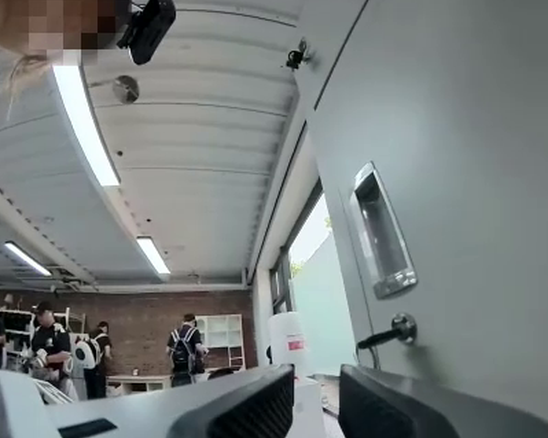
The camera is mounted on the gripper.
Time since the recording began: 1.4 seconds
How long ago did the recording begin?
The recording began 1.4 seconds ago.

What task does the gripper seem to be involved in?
Possibly opening a door or cabinet

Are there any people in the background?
Yes, there are.

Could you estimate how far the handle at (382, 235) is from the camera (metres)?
around 0.14 m

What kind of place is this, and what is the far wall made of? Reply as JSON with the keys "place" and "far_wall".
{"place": "large indoor room", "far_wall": "brick"}

